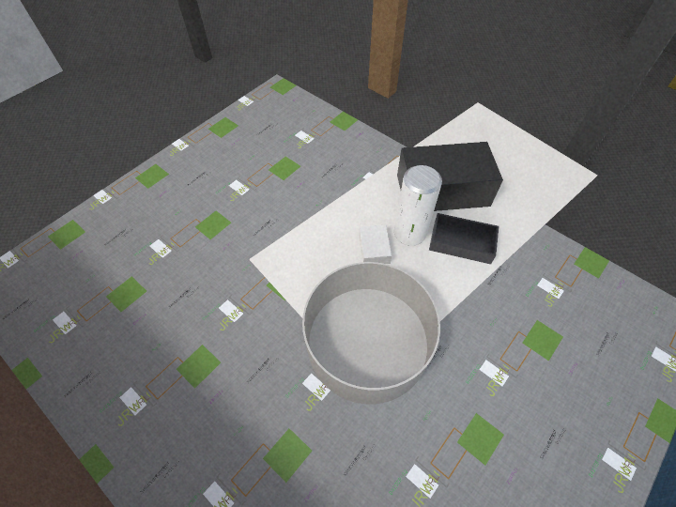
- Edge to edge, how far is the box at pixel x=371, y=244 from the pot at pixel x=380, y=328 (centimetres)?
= 3.9
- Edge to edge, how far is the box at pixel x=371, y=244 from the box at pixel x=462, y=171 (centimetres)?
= 5.5
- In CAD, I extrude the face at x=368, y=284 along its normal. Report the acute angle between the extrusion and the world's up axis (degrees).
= 88
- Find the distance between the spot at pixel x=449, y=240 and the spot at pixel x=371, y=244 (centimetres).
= 13.1
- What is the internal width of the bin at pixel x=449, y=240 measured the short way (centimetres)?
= 5.2
